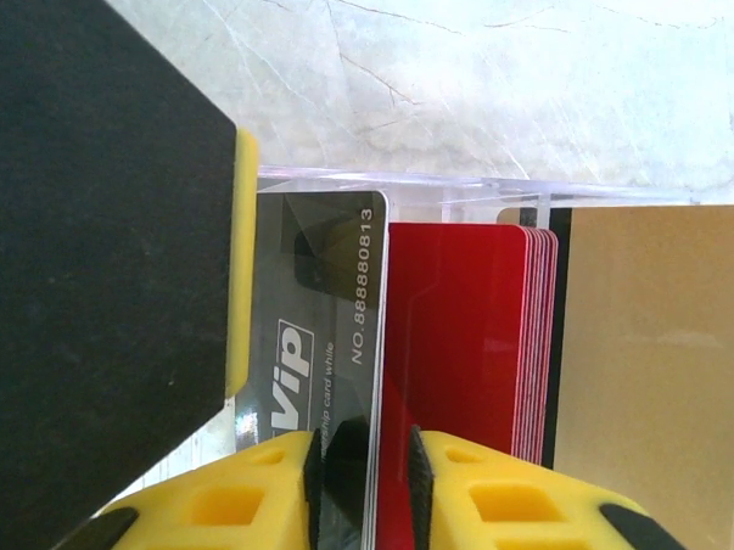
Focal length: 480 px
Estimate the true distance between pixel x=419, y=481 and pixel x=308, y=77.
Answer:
roughly 11.3 centimeters
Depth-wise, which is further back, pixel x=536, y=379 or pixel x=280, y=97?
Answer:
pixel x=280, y=97
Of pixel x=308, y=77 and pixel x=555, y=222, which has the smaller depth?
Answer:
pixel x=555, y=222
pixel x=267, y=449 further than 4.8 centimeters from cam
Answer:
yep
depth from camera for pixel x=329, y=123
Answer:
roughly 14.2 centimeters
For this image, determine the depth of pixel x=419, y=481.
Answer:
roughly 7.8 centimeters
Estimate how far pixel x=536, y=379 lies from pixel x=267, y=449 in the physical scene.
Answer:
roughly 5.5 centimeters
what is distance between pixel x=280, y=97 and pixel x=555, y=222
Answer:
roughly 8.4 centimeters
